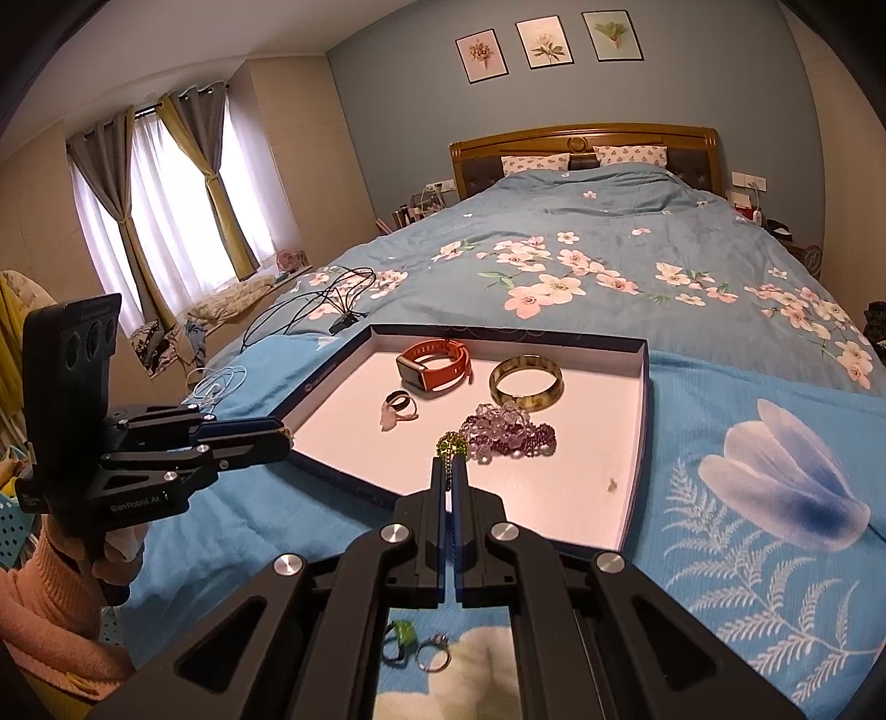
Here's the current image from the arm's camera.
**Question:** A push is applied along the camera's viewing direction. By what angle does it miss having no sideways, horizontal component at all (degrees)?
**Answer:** 58°

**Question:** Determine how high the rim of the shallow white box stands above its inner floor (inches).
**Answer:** 0.9 inches

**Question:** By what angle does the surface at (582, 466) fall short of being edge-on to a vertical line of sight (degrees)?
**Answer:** 90°

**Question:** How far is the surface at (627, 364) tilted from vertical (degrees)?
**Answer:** 27°

